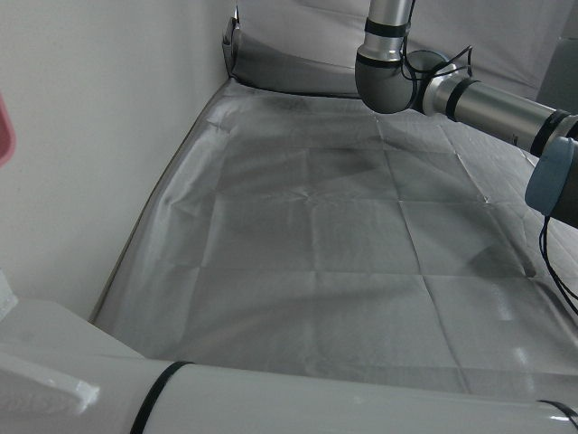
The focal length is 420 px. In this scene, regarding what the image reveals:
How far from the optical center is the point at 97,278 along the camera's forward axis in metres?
0.58

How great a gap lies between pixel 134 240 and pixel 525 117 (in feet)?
2.28

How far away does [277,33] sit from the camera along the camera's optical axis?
1218 millimetres

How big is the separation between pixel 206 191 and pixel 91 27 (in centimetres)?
34.0

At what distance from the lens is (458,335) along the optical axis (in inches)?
21.62

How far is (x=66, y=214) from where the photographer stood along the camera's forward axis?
0.49 metres

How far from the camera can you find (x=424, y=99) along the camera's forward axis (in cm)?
85.0

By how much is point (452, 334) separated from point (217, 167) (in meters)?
0.54

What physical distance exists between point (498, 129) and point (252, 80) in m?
0.74

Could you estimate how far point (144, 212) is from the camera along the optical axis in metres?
0.71

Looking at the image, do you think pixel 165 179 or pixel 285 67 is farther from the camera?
pixel 285 67

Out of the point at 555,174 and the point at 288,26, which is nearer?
the point at 555,174

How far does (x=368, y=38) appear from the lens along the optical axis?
785 mm

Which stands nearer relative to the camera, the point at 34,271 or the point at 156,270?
the point at 34,271

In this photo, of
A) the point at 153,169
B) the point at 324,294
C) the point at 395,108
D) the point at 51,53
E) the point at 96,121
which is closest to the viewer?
the point at 51,53

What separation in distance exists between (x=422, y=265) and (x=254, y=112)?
62.8cm

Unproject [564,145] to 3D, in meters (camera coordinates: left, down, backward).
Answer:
(-0.414, -0.108, -0.626)

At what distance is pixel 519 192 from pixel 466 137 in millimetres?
228

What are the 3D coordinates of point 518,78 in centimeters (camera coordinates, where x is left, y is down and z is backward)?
(-67.5, -41.0, -122.8)

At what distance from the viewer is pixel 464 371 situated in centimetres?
50.3

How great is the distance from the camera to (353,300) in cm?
58.6

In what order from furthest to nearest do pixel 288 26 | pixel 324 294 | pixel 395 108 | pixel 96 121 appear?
pixel 288 26, pixel 395 108, pixel 324 294, pixel 96 121

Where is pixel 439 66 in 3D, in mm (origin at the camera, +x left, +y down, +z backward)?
(-299, -302, -836)
